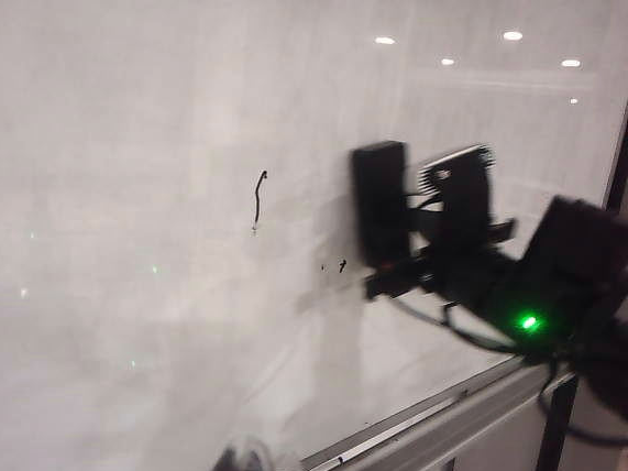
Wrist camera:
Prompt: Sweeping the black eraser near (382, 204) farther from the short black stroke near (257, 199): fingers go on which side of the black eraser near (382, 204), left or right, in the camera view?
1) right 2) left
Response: 2

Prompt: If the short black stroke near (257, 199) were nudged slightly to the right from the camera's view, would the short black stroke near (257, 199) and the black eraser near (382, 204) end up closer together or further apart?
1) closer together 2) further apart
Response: 1

